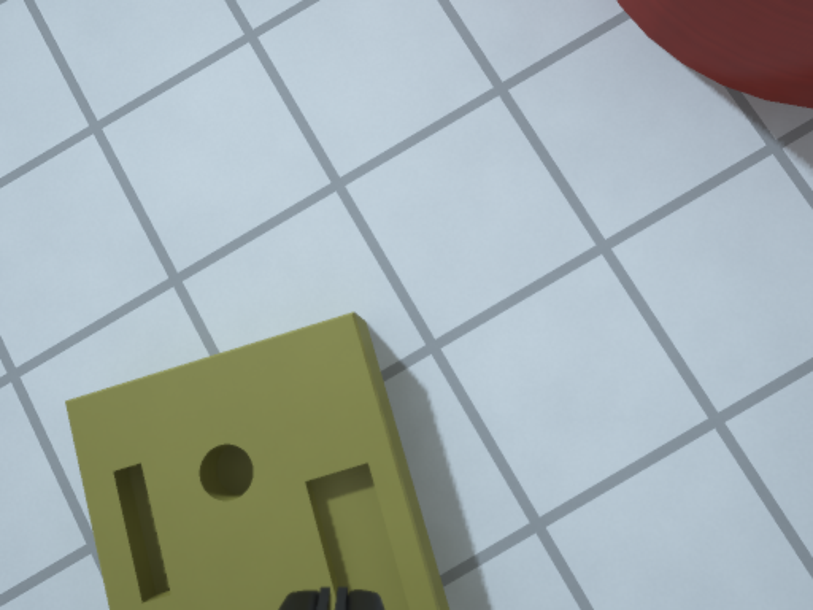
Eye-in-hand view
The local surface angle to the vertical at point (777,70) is 0°.
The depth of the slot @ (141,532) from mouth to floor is 0.6 centimetres.
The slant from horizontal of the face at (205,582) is 0°.
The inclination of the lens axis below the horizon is 81°.
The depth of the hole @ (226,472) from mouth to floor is 0.9 centimetres.
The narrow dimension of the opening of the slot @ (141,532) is 0.6 centimetres.
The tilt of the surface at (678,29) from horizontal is 90°.
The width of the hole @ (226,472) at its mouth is 1.1 centimetres.
